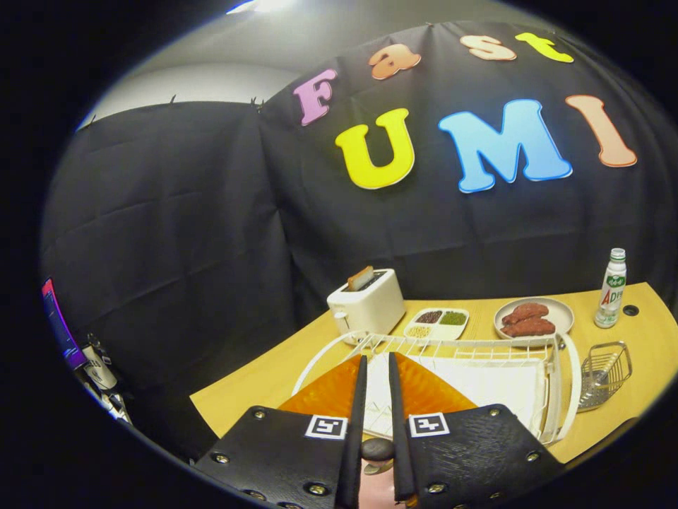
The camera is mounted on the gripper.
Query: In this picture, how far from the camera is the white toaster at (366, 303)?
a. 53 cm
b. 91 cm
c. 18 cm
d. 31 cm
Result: a
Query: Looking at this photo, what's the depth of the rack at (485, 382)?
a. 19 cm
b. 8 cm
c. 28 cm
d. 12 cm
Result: c
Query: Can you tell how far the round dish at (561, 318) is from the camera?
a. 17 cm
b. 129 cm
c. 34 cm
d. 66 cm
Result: c
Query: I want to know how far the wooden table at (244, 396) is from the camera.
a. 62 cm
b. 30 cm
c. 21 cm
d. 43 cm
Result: d
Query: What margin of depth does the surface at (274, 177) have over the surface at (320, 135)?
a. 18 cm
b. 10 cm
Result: a
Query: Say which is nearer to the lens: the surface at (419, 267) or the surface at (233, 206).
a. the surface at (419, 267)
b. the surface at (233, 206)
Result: a
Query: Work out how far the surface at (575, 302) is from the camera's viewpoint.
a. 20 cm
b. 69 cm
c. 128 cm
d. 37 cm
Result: d
